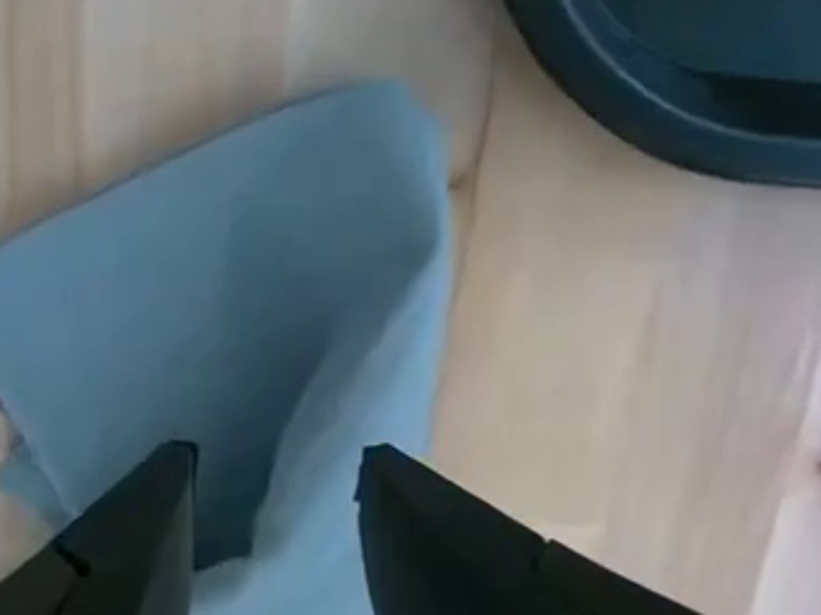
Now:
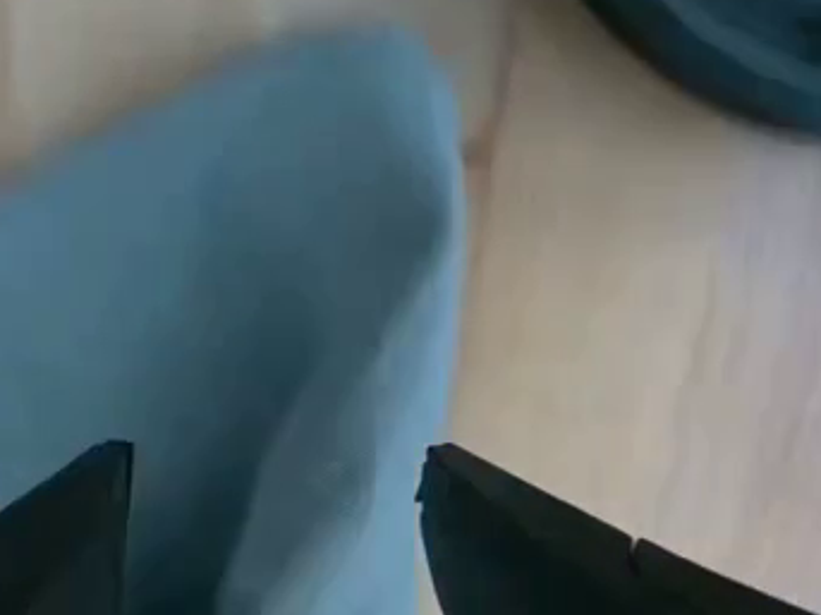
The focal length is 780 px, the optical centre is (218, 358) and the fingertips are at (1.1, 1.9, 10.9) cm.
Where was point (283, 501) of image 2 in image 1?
[300, 461]
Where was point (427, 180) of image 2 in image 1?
[420, 204]
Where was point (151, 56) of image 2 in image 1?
[202, 99]
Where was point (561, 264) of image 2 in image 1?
[535, 277]
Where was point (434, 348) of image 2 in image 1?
[422, 342]
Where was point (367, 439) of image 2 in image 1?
[364, 415]
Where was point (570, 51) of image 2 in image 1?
[535, 104]
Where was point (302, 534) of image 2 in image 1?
[315, 489]
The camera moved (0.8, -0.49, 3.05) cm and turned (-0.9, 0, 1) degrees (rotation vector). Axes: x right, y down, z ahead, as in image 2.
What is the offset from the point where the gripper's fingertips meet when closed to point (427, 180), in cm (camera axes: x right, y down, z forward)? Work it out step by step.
Match in image 1: (420, 204)
Lens distortion: small
Without the rotation = (420, 204) rotated by (0.9, 0, -1) degrees = (418, 188)
Parallax in x = 418 - 427 = -9 px, too small to triangulate
Estimated depth: about 14.7 cm
Right of the camera = (x - centre x) * depth / focal length = (427 - 218) * 14.7 / 780 = 3.9 cm
Down from the camera = (y - centre y) * depth / focal length = (180 - 358) * 14.7 / 780 = -3.4 cm
Offset = (right, down, depth) - fingertips = (3.9, -3.4, 14.7) - (1.1, 1.9, 10.9) = (2.8, -5.3, 3.8) cm
If I closed now, would that point be between the fingertips? no
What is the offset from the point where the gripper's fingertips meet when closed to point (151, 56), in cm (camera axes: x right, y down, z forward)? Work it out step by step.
Match in image 1: (202, 99)
Lens distortion: small
Without the rotation = (202, 99) rotated by (0.9, 0, -1) degrees = (197, 86)
Parallax in x = 197 - 151 = 46 px
Pixels from centre = 197 - 218 = -21 px
Depth = (focal length * move right - pixels from centre * move ahead) / parallax = (780 * 0.8 - (-21) * 3.05) / 46 = (624 - (-64.05)) / 46 = 688.05 / 46 = 15.0 cm
Right of the camera = (x - centre x) * depth / focal length = (151 - 218) * 15.0 / 780 = -1.3 cm
Down from the camera = (y - centre y) * depth / focal length = (56 - 358) * 15.0 / 780 = -5.8 cm
Offset = (right, down, depth) - fingertips = (-1.3, -5.8, 15.0) - (1.1, 1.9, 10.9) = (-2.4, -7.7, 4.1) cm
If I closed now, would that point be between the fingertips? no
